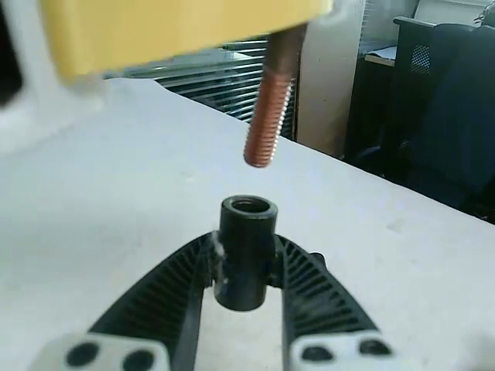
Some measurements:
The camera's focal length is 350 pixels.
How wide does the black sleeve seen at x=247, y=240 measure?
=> I'd say 2.2 cm.
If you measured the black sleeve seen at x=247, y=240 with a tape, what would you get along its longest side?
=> That's around 4.3 cm.
